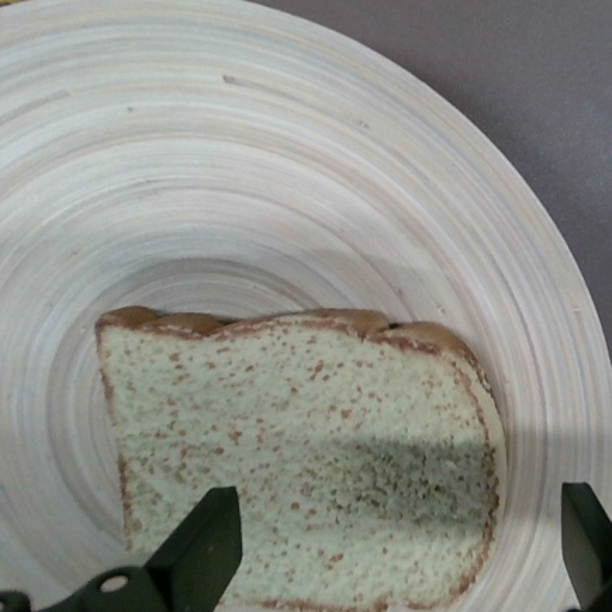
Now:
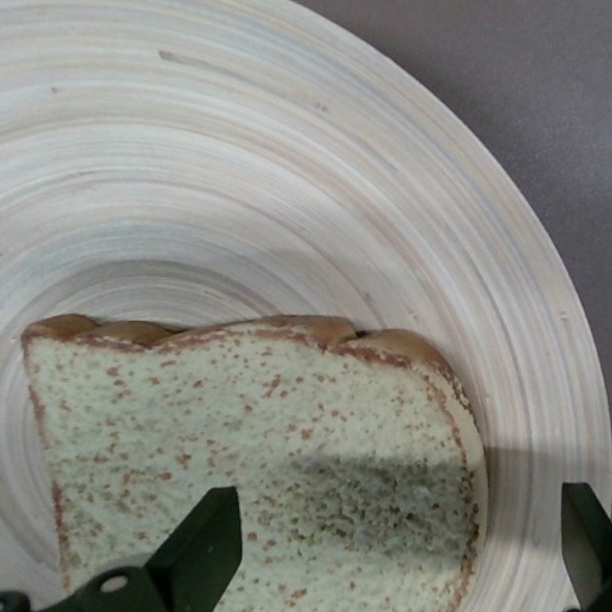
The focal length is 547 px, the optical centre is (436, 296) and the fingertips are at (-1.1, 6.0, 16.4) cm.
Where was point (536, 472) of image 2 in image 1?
[551, 450]
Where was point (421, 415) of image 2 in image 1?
[448, 397]
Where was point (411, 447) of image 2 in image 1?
[440, 426]
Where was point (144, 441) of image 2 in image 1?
[200, 419]
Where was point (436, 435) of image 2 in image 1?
[462, 415]
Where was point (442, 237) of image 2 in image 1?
[468, 239]
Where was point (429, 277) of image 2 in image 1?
[456, 275]
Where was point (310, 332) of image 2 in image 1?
[350, 323]
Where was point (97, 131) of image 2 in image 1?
[165, 145]
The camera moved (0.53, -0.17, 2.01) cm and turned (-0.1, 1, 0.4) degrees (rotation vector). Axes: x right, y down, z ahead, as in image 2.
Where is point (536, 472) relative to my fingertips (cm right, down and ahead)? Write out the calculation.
Match in image 1: (551, 450)
Lens distortion: small
Without the rotation = (551, 450) rotated by (0.1, -1, -0.4) degrees = (542, 448)
Parallax in y = 448 - 472 = -24 px
Pixels from centre = 448 - 296 = 152 px
Depth = (focal length * move down - pixels from centre * move ahead) / parallax = (547 * (-0.17) - 152 * 2.01) / (-24) = (-92.99 - 305.52) / (-24) = -398.51 / (-24) = 16.6 cm
Right of the camera = (x - centre x) * depth / focal length = (536 - 436) * 16.6 / 547 = 3.0 cm
Down from the camera = (y - centre y) * depth / focal length = (472 - 296) * 16.6 / 547 = 5.3 cm
From the fingertips = (right, down, depth) - fingertips = (3.0, 5.3, 16.6) - (-1.1, 6.0, 16.4) = (4.1, -0.7, 0.2) cm
Is that point where the fingertips would close? maybe
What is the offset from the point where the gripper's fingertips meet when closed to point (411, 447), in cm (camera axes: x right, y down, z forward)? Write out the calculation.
Match in image 1: (440, 426)
Lens distortion: small
Without the rotation = (440, 426) rotated by (0.1, -1, -0.4) degrees = (431, 425)
Parallax in y = 425 - 447 = -22 px
Pixels from centre = 425 - 296 = 129 px
Depth = (focal length * move down - pixels from centre * move ahead) / parallax = (547 * (-0.17) - 129 * 2.01) / (-22) = (-92.99 - 259.29) / (-22) = -352.28 / (-22) = 16.0 cm
Right of the camera = (x - centre x) * depth / focal length = (411 - 436) * 16.0 / 547 = -0.7 cm
Down from the camera = (y - centre y) * depth / focal length = (447 - 296) * 16.0 / 547 = 4.4 cm
From the fingertips = (right, down, depth) - fingertips = (-0.7, 4.4, 16.0) - (-1.1, 6.0, 16.4) = (0.4, -1.6, -0.4) cm
Is that point where the fingertips would close? maybe
